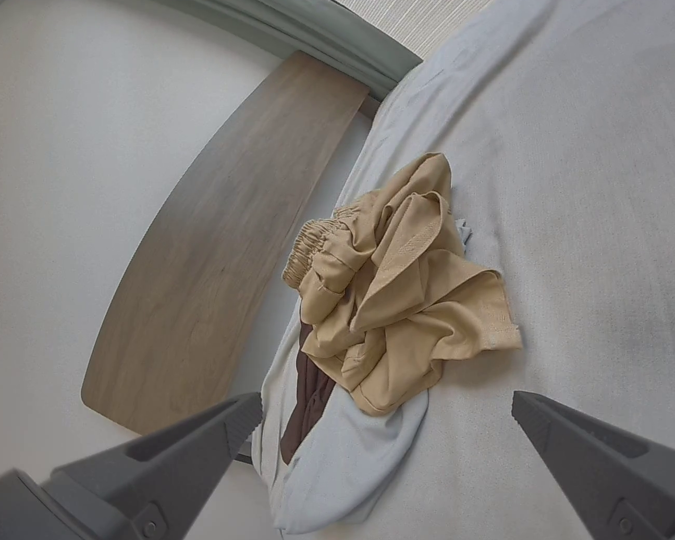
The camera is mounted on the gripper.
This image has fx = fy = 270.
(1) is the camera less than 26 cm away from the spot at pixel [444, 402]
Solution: yes
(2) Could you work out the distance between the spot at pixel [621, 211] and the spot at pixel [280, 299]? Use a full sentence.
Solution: The spot at pixel [621, 211] and the spot at pixel [280, 299] sit about 81.3 cm from each other.
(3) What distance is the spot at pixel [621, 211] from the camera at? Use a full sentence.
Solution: Relative to the camera, the spot at pixel [621, 211] sits at a depth of 11.5 cm.
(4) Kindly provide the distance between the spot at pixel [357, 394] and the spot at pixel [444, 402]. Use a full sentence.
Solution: As the crow flies, the spot at pixel [357, 394] to the spot at pixel [444, 402] is 8.6 cm.
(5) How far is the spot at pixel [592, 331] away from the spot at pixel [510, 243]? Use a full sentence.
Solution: Going straight from the spot at pixel [592, 331] to the spot at pixel [510, 243] covers 10.5 cm.
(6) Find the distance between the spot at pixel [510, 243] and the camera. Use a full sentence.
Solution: The camera is separated from the spot at pixel [510, 243] by 20.0 cm.
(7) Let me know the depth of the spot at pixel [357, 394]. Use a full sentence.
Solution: The spot at pixel [357, 394] lies at roughly 25.0 cm from the camera.
